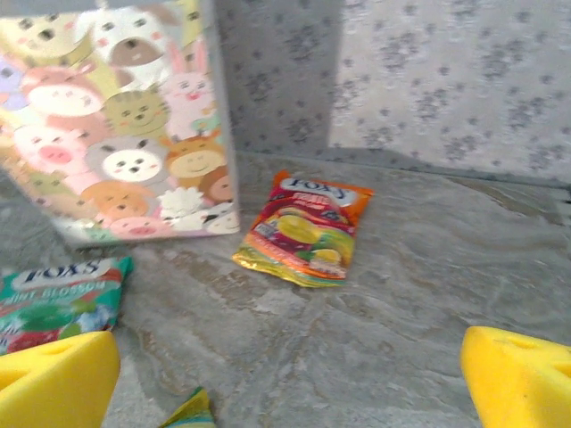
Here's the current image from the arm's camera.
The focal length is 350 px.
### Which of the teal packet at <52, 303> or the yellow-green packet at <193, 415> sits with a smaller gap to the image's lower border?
the yellow-green packet

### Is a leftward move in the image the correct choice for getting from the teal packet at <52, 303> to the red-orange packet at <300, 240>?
no

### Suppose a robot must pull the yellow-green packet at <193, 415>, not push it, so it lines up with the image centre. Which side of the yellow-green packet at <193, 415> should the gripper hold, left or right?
right

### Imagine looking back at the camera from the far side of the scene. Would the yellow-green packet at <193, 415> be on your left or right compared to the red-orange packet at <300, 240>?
right

